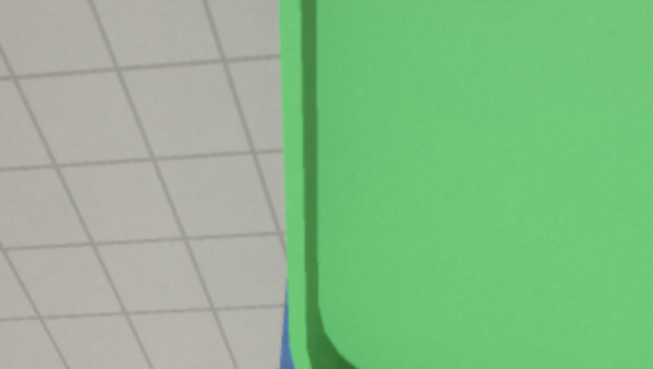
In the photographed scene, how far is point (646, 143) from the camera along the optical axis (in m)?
0.216

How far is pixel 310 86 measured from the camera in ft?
0.708

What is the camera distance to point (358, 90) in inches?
8.75

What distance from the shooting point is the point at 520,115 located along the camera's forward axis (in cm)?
21.8

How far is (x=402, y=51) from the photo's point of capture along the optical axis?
0.215 metres
